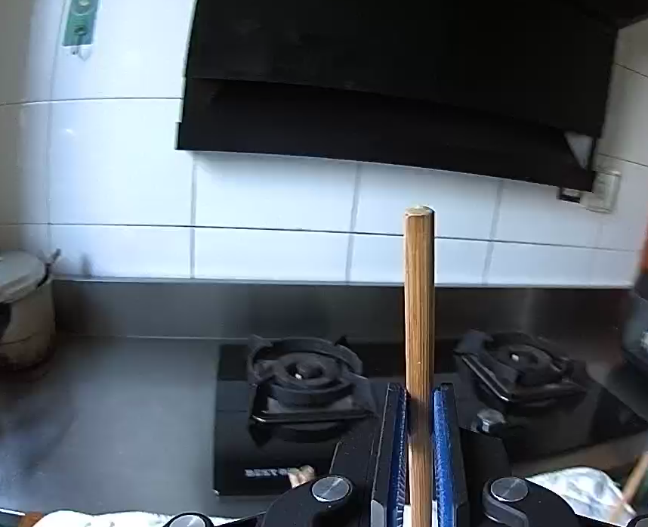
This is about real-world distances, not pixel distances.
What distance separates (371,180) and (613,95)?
2.208 feet

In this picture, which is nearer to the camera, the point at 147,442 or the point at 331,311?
the point at 147,442

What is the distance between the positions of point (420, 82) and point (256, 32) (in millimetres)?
316

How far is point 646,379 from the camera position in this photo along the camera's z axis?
827mm

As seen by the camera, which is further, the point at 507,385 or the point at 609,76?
the point at 609,76

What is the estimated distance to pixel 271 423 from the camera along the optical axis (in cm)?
68.6

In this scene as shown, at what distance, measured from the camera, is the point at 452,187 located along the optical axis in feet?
3.203

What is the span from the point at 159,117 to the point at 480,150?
2.120 feet

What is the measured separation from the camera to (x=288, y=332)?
985 mm

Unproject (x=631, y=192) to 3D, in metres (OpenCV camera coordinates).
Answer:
(0.817, -0.203, 1.048)

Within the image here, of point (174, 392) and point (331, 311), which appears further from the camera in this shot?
point (331, 311)

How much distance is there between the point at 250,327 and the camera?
38.18 inches

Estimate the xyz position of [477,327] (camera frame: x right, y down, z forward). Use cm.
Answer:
(36.1, 15.2, 105.2)

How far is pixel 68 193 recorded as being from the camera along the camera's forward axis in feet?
2.813

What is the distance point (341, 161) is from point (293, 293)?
0.939 feet

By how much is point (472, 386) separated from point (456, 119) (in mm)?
526

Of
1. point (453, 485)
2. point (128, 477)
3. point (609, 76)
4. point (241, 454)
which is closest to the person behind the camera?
point (453, 485)

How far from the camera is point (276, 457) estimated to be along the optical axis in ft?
2.007

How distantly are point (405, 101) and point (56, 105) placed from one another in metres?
0.713

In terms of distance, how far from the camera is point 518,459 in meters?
0.615

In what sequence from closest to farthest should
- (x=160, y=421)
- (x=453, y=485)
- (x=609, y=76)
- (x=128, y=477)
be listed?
1. (x=453, y=485)
2. (x=128, y=477)
3. (x=160, y=421)
4. (x=609, y=76)

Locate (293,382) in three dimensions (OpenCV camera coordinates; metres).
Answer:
(-0.053, 0.189, 0.731)

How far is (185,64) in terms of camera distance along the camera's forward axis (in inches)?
29.39
